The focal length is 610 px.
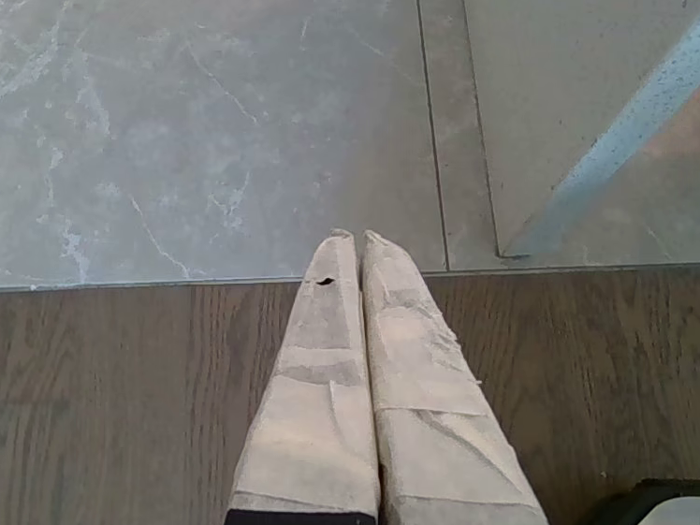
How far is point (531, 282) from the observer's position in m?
0.73

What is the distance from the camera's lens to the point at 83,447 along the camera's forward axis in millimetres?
630

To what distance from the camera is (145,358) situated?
0.67 meters

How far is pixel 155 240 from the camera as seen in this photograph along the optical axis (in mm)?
717

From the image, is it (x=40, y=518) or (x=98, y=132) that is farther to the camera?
(x=98, y=132)

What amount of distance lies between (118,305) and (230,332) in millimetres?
136

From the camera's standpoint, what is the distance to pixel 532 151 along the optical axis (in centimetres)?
61.5

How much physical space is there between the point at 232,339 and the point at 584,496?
1.361 feet

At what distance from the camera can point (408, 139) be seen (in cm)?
78.6

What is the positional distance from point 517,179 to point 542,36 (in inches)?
5.63

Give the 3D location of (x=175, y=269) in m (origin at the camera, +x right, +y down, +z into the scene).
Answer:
(-0.208, 0.010, 0.706)

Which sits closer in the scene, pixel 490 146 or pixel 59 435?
pixel 59 435

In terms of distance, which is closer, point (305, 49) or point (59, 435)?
point (59, 435)

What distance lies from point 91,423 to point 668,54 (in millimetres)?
618

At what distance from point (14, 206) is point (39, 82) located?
0.18m

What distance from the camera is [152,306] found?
2.258ft

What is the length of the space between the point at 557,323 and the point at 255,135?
0.43m

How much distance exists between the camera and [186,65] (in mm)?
805

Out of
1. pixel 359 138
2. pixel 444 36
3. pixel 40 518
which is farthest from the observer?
pixel 444 36

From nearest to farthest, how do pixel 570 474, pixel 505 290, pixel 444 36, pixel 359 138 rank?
pixel 570 474 → pixel 505 290 → pixel 359 138 → pixel 444 36

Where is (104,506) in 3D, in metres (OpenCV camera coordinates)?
(-0.260, 0.258, 0.611)

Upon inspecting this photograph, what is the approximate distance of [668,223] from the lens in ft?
2.51

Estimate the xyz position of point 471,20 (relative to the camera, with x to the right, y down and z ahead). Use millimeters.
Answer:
(157, -320, 833)
